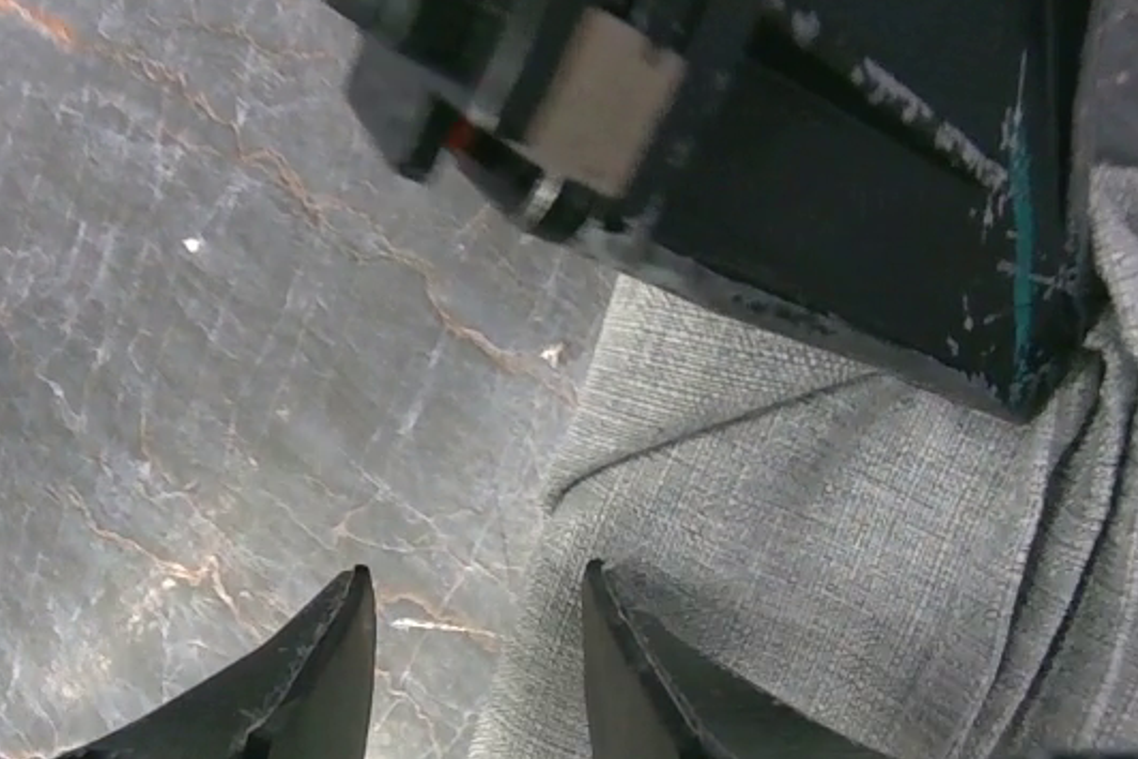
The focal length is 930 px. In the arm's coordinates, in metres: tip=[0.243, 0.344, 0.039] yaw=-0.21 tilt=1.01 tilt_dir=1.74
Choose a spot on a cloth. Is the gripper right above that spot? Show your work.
Cloth: pixel (1087, 578)
Going straight down, the gripper lands at: (543, 578)
Error right in the picture: about 0.085 m
Error up in the picture: about 0.003 m
Picture right, in the arm's axes = (cos(yaw), sin(yaw)) = (cos(-0.21), sin(-0.21)) = (0.978, -0.208)
Picture up, in the arm's axes = (-sin(yaw), cos(yaw)) = (0.208, 0.978)
Move = error right * picture right + error up * picture up = 0.085 * (0.978, -0.208) + 0.003 * (0.208, 0.978) = (0.084, -0.015) m
Target = tip + move = (0.243, 0.344) + (0.084, -0.015) = (0.327, 0.329) m
Length of the move = sqrt(0.084^2 + (-0.015)^2) = 0.085 m
Lined up (within 0.02 m)? 0.085 >= 0.02, so no
